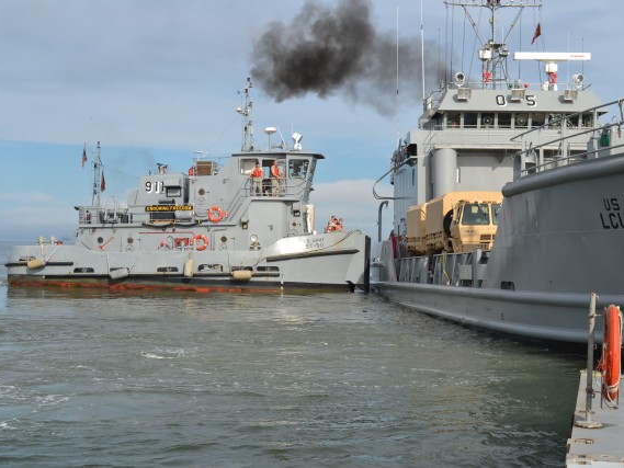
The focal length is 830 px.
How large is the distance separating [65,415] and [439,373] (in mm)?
5337

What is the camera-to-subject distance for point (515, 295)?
14.4 metres

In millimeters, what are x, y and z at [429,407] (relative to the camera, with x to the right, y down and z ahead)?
(1376, 2032, 9696)

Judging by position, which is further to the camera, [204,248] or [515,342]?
[204,248]

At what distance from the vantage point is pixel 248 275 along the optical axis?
29.6 meters

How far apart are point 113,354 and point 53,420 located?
490 cm

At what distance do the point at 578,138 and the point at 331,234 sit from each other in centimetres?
904

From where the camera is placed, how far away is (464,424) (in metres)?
8.80

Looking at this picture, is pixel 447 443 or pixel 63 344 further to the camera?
pixel 63 344

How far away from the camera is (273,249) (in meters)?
29.8

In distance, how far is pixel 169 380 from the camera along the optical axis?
1141cm

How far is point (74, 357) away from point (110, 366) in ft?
4.02

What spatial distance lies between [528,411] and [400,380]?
236 centimetres

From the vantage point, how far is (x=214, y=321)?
776 inches

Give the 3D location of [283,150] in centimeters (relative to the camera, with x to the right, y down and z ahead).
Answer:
(-112, -327, 3244)

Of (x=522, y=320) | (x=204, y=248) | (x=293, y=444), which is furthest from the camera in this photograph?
(x=204, y=248)

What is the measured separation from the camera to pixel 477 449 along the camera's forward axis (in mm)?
7833

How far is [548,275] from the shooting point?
13315mm

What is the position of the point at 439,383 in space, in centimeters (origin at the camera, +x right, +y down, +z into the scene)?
(172, 202, 1120)

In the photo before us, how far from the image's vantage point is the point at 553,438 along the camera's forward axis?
813 cm

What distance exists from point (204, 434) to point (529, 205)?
7676mm

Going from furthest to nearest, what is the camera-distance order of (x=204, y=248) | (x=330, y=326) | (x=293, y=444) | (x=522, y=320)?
1. (x=204, y=248)
2. (x=330, y=326)
3. (x=522, y=320)
4. (x=293, y=444)
